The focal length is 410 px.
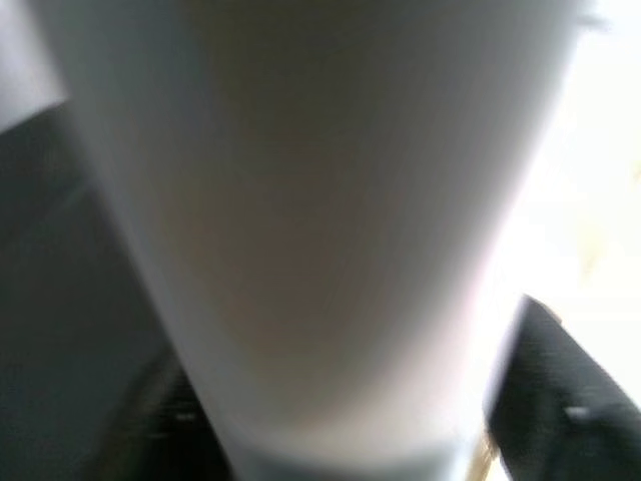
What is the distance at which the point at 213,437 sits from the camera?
0.064 m

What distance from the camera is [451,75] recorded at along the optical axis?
0.135 ft

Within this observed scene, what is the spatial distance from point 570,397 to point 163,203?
63 mm

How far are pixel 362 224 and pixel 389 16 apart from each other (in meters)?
0.021

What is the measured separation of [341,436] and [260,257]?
0.033 metres

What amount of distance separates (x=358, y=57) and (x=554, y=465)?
0.065 metres

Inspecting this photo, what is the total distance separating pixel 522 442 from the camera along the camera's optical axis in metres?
0.066

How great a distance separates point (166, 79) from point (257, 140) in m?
0.012

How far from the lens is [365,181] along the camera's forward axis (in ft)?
0.143

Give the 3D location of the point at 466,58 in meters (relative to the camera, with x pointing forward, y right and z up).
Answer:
(0.041, 0.015, 0.018)

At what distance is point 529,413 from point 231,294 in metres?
0.051

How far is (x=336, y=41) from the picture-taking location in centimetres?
3.9

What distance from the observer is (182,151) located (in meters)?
0.046

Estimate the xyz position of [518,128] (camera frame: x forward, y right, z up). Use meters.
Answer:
(0.047, 0.023, 0.012)

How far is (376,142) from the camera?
4.2 centimetres

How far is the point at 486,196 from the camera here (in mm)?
48

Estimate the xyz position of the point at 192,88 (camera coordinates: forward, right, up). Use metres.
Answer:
(0.043, -0.014, 0.016)

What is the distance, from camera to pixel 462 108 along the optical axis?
42 millimetres
